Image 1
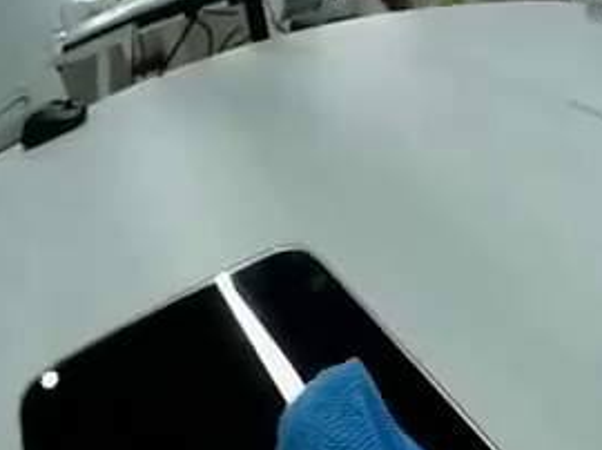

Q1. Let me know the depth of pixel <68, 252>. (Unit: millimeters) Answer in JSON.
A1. {"estimate_mm": 294}

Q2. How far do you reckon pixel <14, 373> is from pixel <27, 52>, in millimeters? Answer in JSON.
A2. {"estimate_mm": 3528}

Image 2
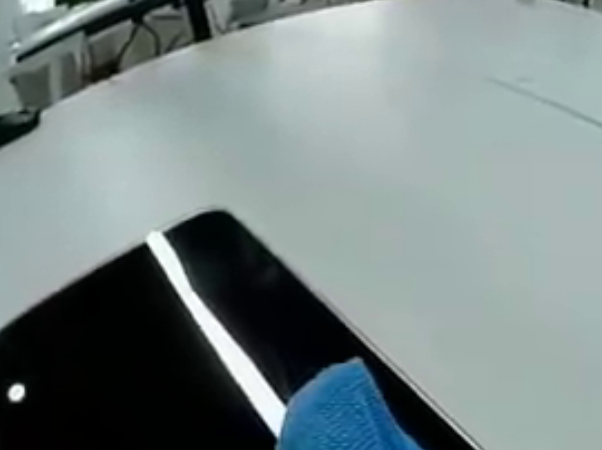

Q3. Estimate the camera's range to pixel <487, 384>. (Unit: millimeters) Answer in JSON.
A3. {"estimate_mm": 158}

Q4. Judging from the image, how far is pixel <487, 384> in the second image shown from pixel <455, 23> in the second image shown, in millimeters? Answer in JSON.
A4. {"estimate_mm": 619}

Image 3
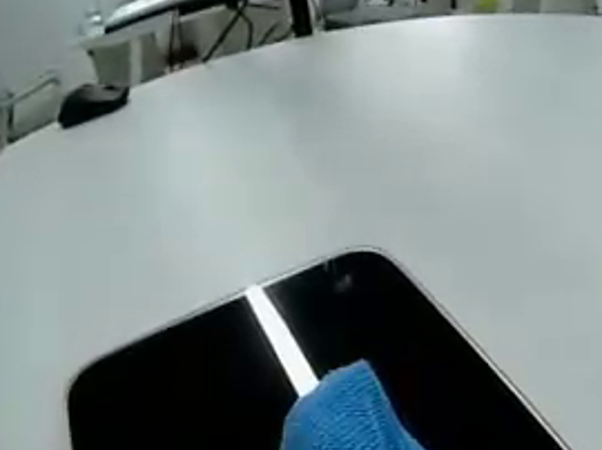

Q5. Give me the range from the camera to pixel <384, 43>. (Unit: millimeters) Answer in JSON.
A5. {"estimate_mm": 594}

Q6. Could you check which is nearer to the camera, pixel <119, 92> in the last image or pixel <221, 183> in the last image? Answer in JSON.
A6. {"estimate": "pixel <221, 183> in the last image"}

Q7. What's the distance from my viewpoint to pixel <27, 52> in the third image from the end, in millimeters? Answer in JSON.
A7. {"estimate_mm": 2870}

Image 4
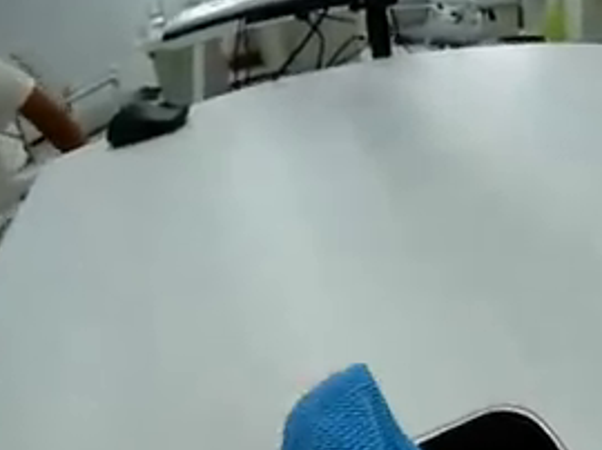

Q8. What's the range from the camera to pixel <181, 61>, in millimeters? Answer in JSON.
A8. {"estimate_mm": 2210}

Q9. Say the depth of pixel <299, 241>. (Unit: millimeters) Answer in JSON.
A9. {"estimate_mm": 266}

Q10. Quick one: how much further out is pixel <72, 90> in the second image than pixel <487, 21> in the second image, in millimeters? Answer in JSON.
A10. {"estimate_mm": 1357}

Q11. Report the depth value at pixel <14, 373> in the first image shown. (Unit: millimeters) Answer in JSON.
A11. {"estimate_mm": 210}

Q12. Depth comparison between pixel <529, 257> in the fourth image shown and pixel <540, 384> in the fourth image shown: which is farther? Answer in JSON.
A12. {"estimate": "pixel <529, 257> in the fourth image shown"}

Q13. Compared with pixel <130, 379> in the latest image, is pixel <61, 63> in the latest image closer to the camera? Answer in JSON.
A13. {"estimate": false}

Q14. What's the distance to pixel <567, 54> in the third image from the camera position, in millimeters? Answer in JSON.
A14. {"estimate_mm": 532}

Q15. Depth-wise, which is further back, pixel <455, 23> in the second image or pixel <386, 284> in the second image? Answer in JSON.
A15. {"estimate": "pixel <455, 23> in the second image"}

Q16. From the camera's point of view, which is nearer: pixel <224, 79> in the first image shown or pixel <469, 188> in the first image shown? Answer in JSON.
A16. {"estimate": "pixel <469, 188> in the first image shown"}

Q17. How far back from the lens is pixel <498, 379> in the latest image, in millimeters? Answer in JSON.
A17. {"estimate_mm": 163}

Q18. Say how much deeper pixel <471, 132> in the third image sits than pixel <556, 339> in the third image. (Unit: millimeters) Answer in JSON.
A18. {"estimate_mm": 166}

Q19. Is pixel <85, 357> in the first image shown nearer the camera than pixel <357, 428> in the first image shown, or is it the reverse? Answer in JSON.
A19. {"estimate": "pixel <357, 428> in the first image shown"}

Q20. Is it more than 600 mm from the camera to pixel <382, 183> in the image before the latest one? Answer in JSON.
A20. {"estimate": false}

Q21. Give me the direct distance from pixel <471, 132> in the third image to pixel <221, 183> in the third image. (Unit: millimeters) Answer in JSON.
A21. {"estimate_mm": 186}

